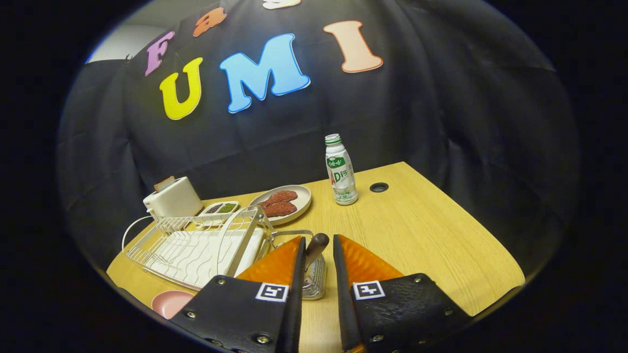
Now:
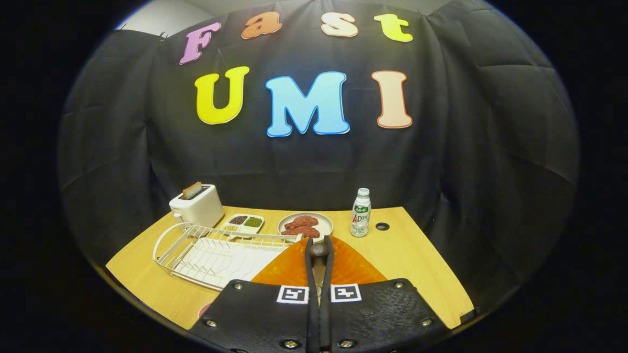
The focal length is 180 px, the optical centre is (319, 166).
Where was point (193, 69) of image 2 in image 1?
[157, 77]
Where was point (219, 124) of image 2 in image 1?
[185, 116]
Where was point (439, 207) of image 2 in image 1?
[452, 158]
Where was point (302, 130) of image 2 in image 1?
[261, 96]
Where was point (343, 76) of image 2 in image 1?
[291, 35]
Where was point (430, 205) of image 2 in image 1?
[441, 157]
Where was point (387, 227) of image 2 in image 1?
[386, 187]
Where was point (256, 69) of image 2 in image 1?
[209, 57]
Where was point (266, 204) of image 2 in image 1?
[245, 188]
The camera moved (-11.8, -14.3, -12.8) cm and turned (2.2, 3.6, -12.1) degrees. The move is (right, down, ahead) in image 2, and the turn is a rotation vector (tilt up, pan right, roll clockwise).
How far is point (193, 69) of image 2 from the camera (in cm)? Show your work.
Match in image 1: (157, 77)
Lens distortion: too large to triangulate
Depth ≈ 64.1 cm
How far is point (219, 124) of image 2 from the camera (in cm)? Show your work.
Match in image 1: (185, 116)
Lens distortion: too large to triangulate
Depth ≈ 73.0 cm
